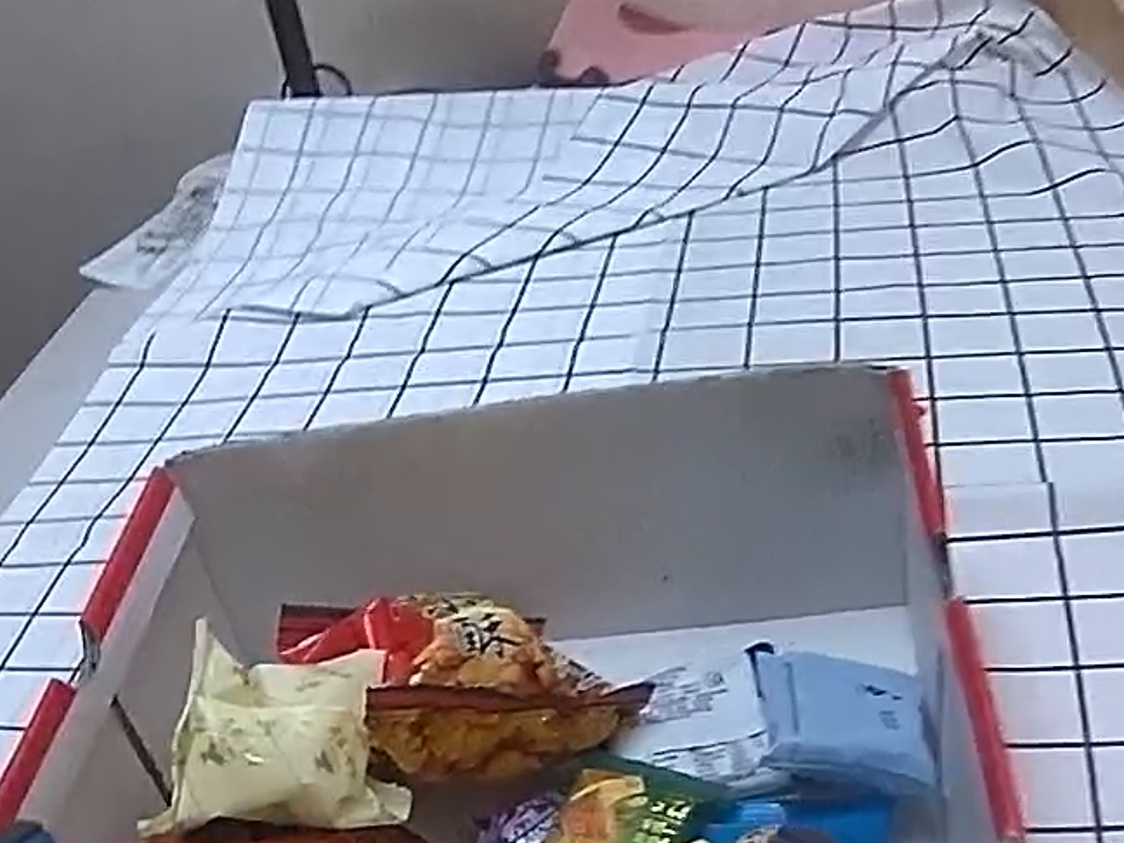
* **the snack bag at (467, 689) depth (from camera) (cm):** 40.6
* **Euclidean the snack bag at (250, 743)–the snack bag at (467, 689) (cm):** 7.0
